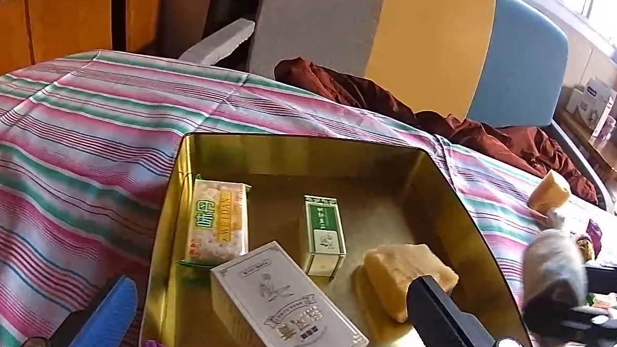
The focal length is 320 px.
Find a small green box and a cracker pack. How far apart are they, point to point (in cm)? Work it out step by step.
Small green box: pixel (322, 232), depth ≈ 26.4 cm
Cracker pack: pixel (218, 221), depth ≈ 27.3 cm
Difference across the image ≈ 8.8 cm
Depth difference = 27.3 - 26.4 = 0.9 cm
Distance = √(difference across the image² + depth difference²) = √(8.8² + 0.9²) = 8.8 cm
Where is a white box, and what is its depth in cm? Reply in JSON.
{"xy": [289, 319], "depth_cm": 17.4}
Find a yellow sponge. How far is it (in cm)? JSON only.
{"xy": [405, 269], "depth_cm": 24.0}
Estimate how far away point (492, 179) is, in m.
0.429
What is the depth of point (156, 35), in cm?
121.6
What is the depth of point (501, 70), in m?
0.823
